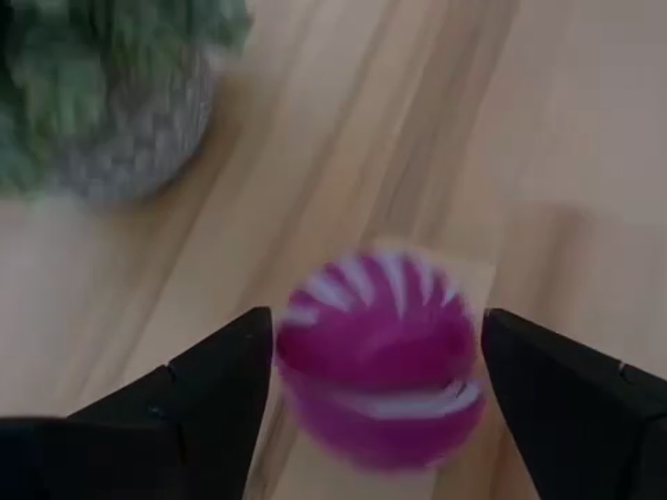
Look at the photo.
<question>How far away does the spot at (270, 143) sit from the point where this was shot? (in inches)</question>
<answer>7 in</answer>
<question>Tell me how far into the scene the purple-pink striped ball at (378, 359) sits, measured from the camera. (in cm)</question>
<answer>10 cm</answer>
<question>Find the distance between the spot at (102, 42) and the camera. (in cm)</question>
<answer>10 cm</answer>
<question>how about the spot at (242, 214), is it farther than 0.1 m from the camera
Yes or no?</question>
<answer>yes</answer>
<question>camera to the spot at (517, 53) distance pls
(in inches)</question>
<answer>7 in</answer>
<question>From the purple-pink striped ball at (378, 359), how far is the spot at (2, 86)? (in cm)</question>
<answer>10 cm</answer>
